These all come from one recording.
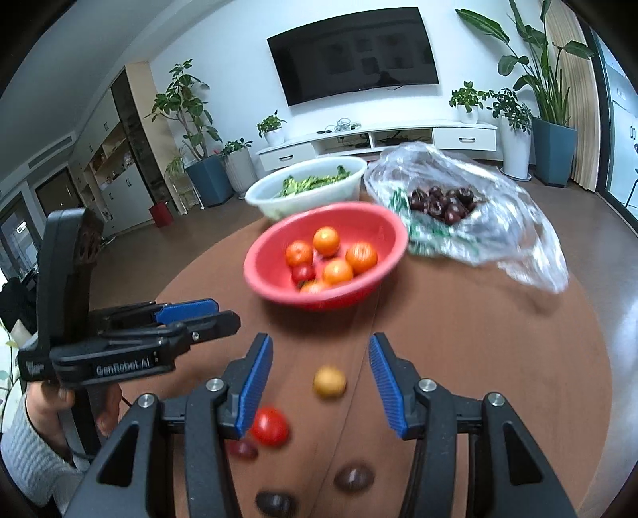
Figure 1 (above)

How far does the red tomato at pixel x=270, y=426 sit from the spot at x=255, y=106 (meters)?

2.497 m

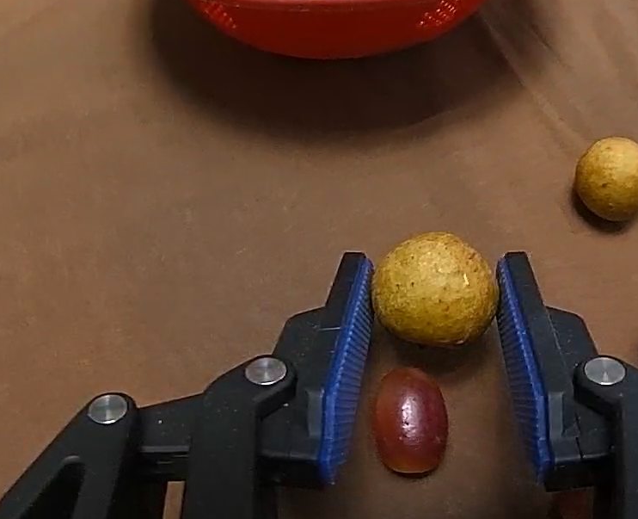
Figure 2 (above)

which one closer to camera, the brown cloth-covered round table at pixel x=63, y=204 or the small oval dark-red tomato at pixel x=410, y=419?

the small oval dark-red tomato

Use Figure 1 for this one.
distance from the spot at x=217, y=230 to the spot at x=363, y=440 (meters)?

2.021 m

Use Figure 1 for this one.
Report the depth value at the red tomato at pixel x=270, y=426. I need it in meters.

0.158 m

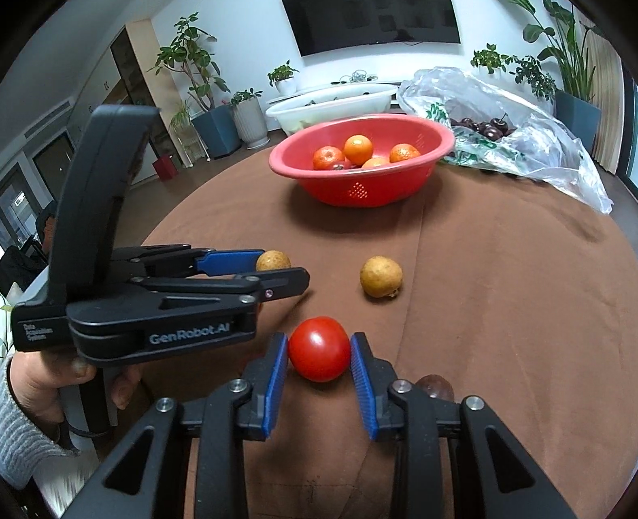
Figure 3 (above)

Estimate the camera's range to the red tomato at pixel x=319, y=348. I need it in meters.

0.106 m

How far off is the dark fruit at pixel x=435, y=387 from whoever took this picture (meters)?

0.092 m

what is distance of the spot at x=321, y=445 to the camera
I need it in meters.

0.101 m

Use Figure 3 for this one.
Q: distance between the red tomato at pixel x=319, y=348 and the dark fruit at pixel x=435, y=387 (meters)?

0.057 m

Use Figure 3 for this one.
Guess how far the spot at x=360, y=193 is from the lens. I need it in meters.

0.202 m

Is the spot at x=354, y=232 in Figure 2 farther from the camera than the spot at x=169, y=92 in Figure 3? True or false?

false

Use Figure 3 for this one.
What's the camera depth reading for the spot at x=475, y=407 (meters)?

0.058 m

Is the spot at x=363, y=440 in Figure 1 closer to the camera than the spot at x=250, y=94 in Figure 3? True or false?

true

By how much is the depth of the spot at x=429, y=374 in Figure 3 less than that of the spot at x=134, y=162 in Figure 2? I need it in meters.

0.064 m

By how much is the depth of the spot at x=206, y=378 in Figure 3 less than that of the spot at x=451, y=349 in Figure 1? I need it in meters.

0.050 m

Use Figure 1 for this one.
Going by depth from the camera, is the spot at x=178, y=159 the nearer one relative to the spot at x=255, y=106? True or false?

false

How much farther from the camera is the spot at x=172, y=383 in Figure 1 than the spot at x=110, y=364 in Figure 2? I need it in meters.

0.090 m

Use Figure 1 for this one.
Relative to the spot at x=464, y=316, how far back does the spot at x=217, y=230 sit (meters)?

1.678 m

